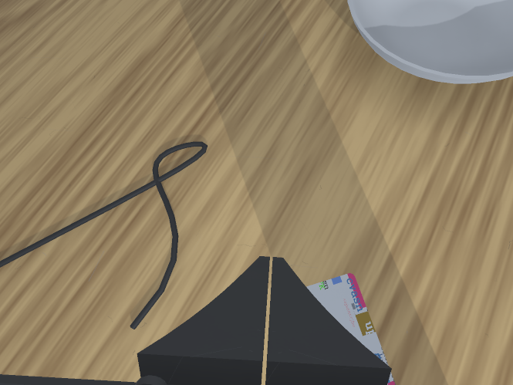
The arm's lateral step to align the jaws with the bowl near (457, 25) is 16 centimeters right.
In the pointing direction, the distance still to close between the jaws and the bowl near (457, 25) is 21 centimeters.
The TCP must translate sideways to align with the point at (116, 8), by 17 centimeters left.
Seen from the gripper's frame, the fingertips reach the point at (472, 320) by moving 12 centimeters right, 8 centimeters down and 6 centimeters forward.
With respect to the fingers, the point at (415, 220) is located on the right.
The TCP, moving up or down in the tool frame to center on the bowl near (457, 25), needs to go 10 centimeters up.
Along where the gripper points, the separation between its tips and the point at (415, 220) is 10 centimeters.
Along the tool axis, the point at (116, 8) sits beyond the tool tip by 26 centimeters.
